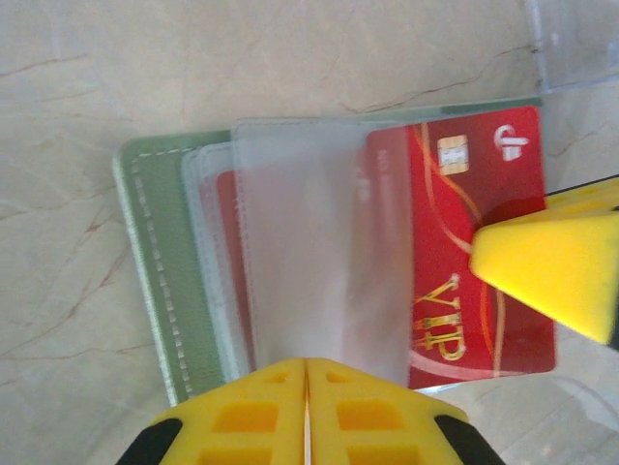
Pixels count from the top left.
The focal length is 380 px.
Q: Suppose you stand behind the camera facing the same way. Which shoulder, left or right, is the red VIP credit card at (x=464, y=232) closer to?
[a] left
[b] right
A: [b]
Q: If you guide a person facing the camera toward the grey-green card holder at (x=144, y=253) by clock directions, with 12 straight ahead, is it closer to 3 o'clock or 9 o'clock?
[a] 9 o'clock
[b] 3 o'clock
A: [b]
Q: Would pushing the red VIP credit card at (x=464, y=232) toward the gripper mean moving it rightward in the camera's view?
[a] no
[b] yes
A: [a]
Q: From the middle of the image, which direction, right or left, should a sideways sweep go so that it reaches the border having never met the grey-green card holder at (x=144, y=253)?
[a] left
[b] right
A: [b]
